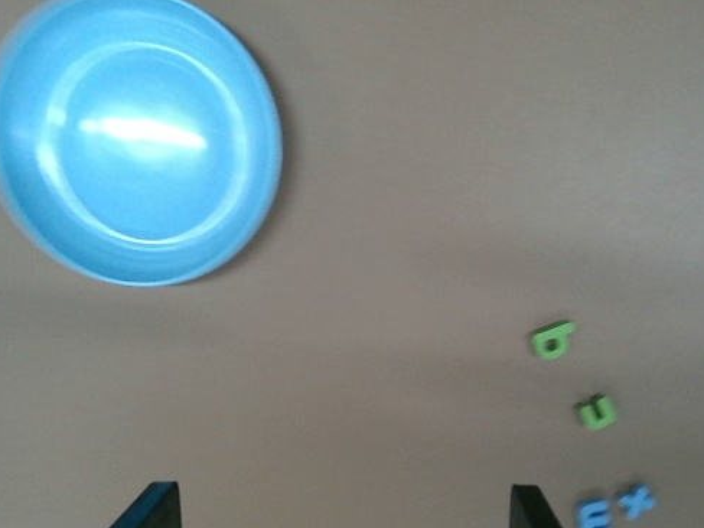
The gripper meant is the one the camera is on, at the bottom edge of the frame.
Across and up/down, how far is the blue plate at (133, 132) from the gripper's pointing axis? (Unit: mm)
Shift 166 millimetres to the left and 165 millimetres up.
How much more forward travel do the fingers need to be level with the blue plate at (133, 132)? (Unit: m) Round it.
That'd be 0.25 metres.
